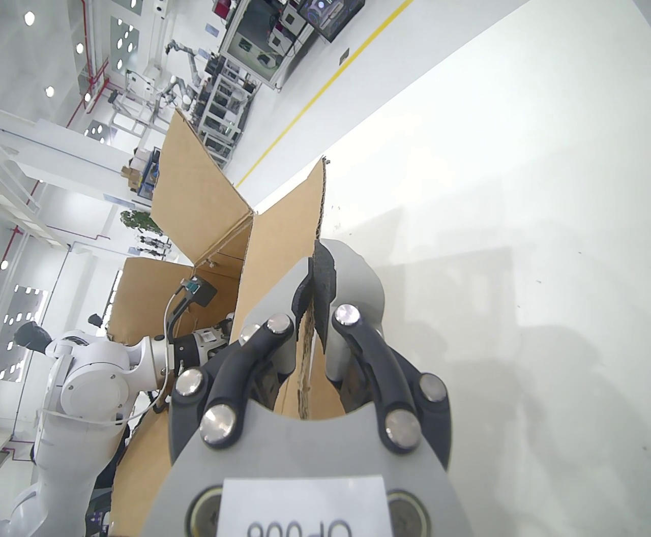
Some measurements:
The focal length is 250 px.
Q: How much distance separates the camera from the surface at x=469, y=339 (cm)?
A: 19.8 cm
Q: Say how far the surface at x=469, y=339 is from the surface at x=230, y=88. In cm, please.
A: 564.5 cm
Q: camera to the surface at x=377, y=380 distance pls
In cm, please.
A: 6.7 cm
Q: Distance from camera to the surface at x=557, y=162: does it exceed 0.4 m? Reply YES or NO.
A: NO
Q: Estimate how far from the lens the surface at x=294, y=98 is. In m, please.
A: 2.688 m
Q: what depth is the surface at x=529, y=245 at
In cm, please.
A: 17.9 cm
